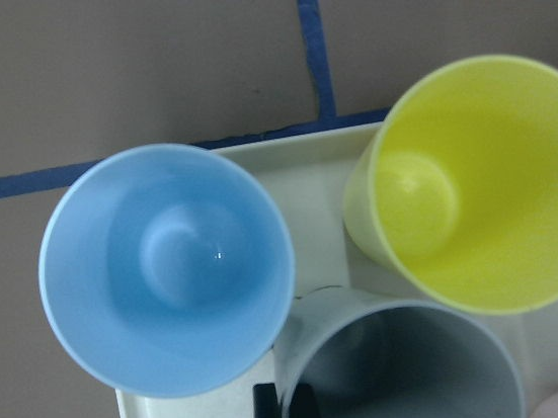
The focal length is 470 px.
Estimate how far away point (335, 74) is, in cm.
22.6
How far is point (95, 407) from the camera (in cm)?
23.2
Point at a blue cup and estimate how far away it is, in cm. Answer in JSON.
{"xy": [166, 257], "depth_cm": 22.2}
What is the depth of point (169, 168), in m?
0.162
